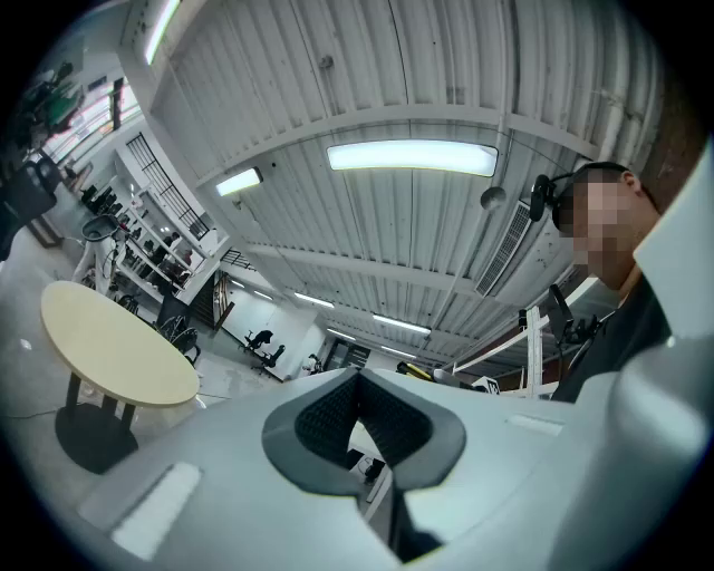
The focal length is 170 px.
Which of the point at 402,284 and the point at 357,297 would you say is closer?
the point at 402,284

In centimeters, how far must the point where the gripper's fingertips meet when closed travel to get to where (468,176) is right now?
171.4

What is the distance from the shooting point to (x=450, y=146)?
0.78 metres

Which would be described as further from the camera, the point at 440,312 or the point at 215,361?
the point at 215,361

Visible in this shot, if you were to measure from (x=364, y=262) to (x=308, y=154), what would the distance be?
1.68 metres

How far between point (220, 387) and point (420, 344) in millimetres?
5723

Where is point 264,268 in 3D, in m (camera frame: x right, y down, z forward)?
(-2.734, -0.457, 4.672)

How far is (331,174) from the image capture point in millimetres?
1663

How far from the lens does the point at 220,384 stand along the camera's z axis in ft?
10.33

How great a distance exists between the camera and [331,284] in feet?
13.10

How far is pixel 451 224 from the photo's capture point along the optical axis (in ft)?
5.27

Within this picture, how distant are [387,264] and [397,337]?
3.54 m

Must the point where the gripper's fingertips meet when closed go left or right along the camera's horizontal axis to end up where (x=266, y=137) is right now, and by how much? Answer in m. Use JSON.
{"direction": "left", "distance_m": 1.029}

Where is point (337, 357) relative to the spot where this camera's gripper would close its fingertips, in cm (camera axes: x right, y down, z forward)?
(-79.9, 303.4, 654.9)

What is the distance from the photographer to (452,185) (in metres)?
1.28

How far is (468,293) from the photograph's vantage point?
2.07 meters

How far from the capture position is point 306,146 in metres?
1.46

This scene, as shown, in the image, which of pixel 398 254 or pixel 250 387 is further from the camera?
pixel 250 387

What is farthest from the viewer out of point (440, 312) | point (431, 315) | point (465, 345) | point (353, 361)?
point (353, 361)

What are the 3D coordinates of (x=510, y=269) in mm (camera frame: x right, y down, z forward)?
(1627, -150, 1417)

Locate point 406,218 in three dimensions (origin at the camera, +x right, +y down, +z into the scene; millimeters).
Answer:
(562, -736, 1780)

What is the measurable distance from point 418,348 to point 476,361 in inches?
157.77

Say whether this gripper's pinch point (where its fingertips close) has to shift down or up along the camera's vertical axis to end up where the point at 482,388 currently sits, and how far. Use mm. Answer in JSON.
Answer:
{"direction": "down", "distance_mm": 162}

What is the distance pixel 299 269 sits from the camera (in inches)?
157.03

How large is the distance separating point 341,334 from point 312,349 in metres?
1.29

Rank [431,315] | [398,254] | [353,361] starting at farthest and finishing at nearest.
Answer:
1. [353,361]
2. [431,315]
3. [398,254]

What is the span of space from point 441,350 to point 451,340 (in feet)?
4.78
